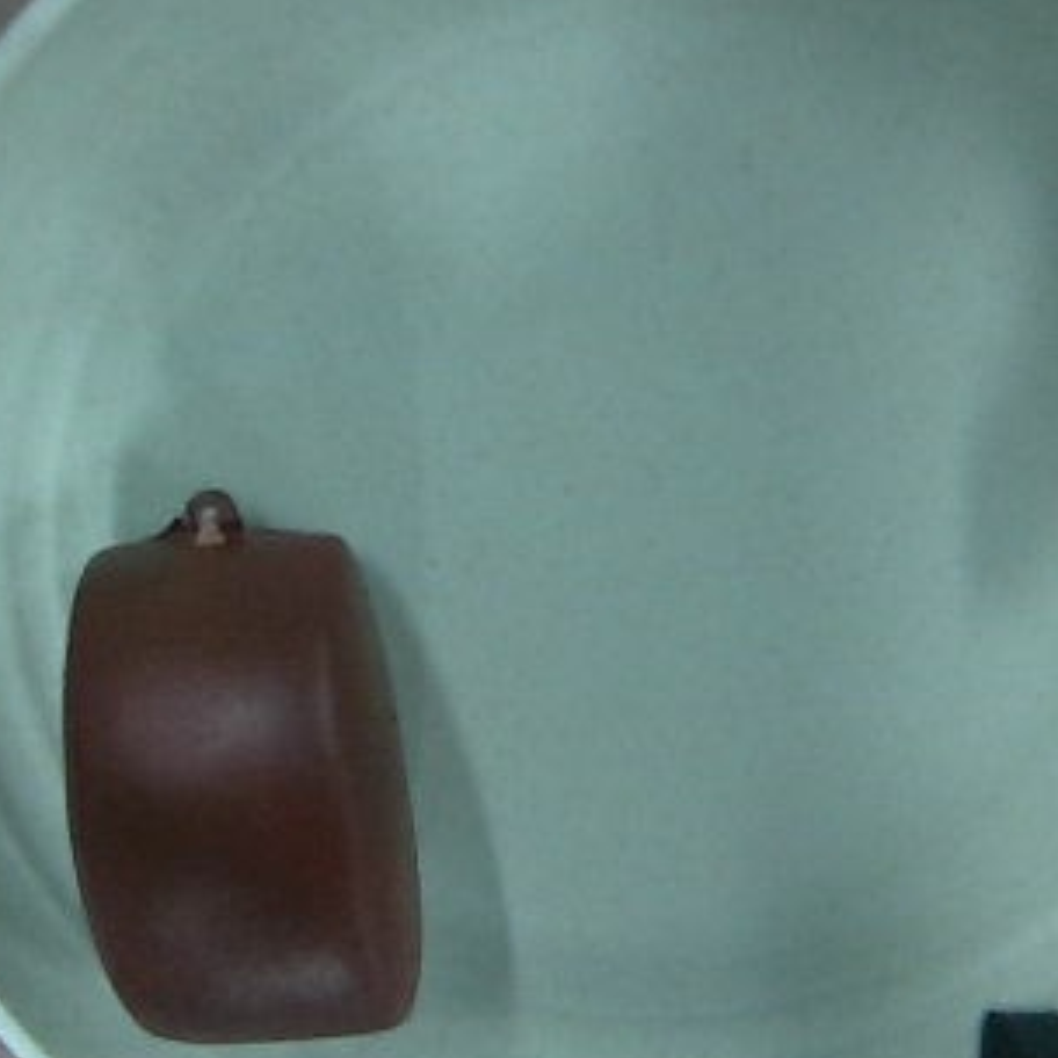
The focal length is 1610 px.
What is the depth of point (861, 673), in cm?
20.2
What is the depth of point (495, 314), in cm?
18.7
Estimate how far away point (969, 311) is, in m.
0.184
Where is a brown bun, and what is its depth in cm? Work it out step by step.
Pixel: (245, 788)
Edge pixels: (204, 491), (265, 1041)
Size in the image = sqrt((265 - 204)^2 + (1041 - 491)^2) = 553 px
Physical size: about 6.3 cm
Distance from the camera = focal length * physical size / size in the image = 1610 * 6.3 / 553 = 18.3 cm
